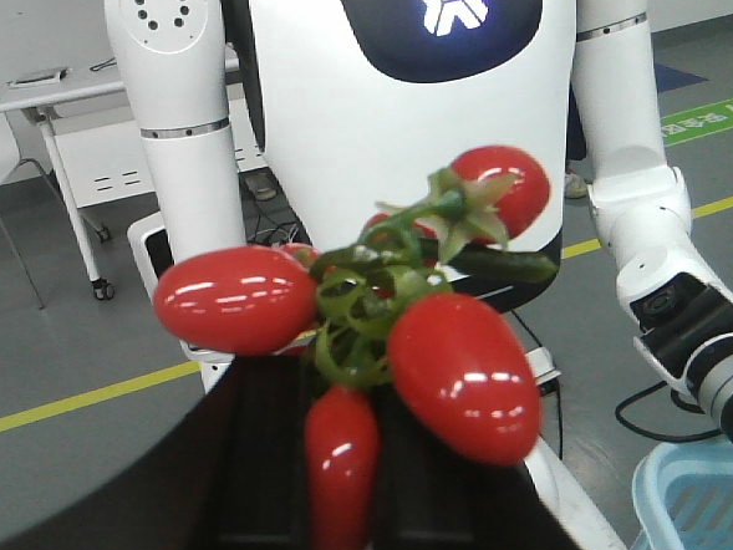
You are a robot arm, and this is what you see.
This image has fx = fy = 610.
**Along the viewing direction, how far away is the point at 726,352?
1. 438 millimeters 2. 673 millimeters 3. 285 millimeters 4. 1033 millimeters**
1

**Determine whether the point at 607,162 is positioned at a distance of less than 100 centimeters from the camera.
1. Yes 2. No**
1

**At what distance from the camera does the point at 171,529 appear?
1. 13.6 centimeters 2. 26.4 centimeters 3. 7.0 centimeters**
3

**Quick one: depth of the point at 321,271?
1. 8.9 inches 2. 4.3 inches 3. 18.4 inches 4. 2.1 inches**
2

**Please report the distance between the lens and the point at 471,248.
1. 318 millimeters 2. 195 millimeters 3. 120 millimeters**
3

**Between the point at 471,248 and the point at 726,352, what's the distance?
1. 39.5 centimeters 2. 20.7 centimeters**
1

